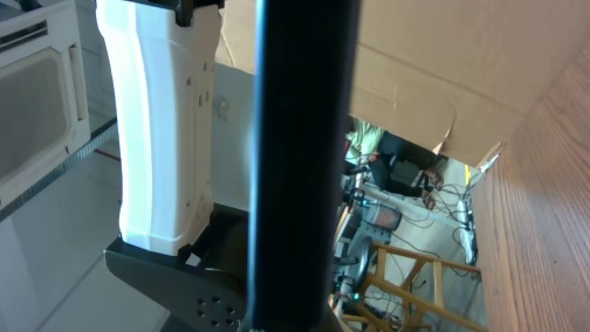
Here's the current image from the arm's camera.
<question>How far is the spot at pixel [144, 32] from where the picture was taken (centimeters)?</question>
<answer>Roughly 22.1 centimeters from the viewpoint.</answer>
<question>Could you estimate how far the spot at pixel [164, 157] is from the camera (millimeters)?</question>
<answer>Maybe 260 millimeters.</answer>
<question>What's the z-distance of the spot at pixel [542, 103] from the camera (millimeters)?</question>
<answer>The depth is 701 millimeters.</answer>
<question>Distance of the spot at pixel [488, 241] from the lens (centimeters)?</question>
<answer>Roughly 67.7 centimeters.</answer>
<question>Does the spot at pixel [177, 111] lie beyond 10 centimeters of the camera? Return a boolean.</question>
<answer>true</answer>
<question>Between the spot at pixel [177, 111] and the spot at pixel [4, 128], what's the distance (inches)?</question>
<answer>Close to 86.2 inches.</answer>
